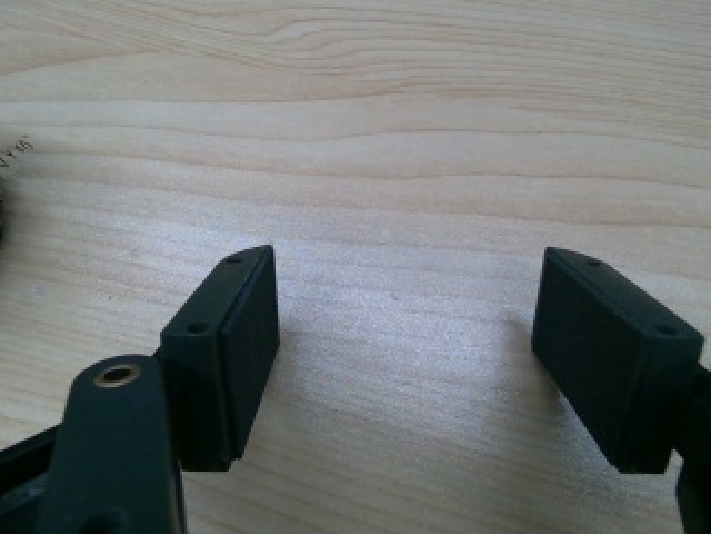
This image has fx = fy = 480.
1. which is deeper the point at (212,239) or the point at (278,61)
Of the point at (212,239) and the point at (278,61), the more distant from the viewpoint is the point at (278,61).
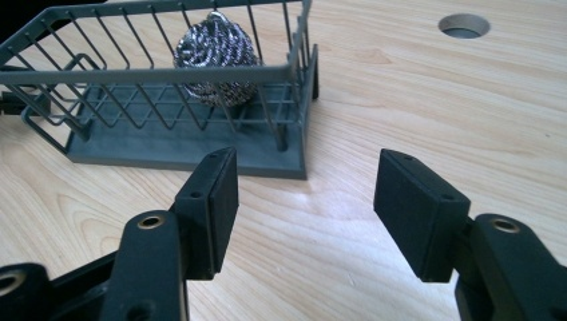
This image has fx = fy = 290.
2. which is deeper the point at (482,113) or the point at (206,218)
Of the point at (482,113) and the point at (206,218), the more distant from the viewpoint is the point at (482,113).
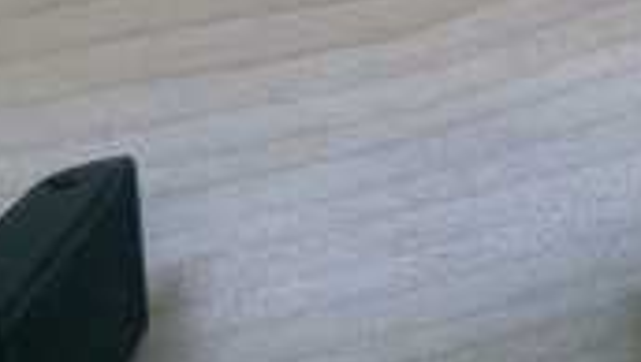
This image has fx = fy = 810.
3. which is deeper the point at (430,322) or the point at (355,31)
Of the point at (430,322) and the point at (355,31), the more distant from the viewpoint is the point at (355,31).
